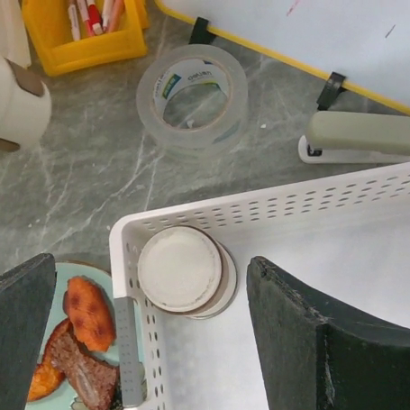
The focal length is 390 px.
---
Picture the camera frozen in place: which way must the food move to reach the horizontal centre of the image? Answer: right
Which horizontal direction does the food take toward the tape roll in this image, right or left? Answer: right
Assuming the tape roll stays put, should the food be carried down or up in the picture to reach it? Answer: up
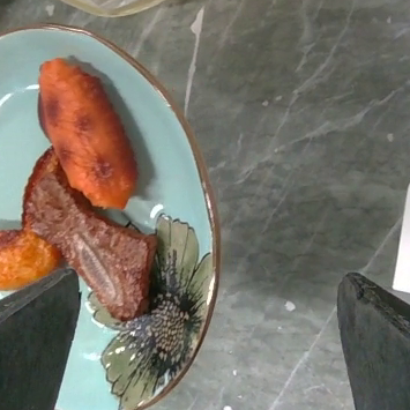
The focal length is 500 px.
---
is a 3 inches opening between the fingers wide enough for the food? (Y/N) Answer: Y
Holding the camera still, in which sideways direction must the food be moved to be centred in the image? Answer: right
